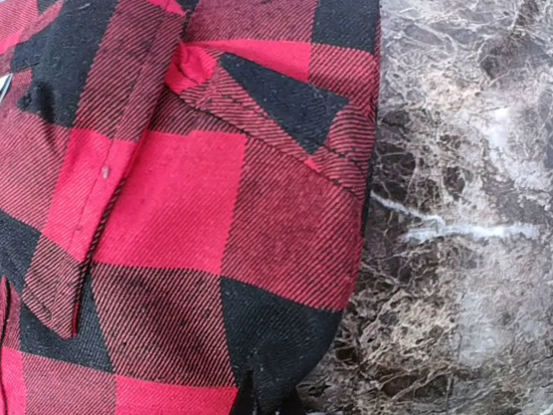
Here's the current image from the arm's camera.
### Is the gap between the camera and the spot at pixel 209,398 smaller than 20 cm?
Yes.

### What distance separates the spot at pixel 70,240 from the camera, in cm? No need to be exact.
8

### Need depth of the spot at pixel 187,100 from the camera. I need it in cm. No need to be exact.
8

